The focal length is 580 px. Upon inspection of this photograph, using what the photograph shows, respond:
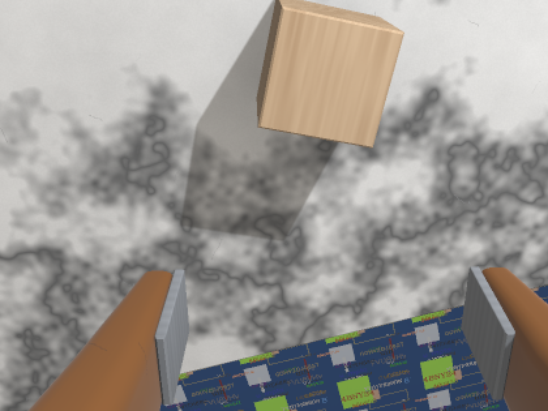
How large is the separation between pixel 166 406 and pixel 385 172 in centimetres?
112.9

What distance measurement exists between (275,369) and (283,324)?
0.974 meters

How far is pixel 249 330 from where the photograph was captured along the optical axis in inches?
12.90

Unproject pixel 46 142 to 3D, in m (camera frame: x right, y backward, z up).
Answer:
(-0.107, -0.277, 0.030)

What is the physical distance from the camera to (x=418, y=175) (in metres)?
0.291

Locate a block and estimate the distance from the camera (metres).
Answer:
[326,72], 0.220 metres

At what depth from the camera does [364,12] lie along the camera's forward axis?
10.08 inches

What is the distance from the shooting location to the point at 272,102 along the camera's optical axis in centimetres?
22.4

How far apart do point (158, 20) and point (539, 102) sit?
0.184m

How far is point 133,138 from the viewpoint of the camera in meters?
0.277

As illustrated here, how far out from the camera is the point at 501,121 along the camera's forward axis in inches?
11.06

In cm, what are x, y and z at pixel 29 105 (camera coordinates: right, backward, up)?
(-11.1, -26.9, 4.6)

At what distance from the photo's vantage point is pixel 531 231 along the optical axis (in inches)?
12.13

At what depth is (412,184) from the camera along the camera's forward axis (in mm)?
294
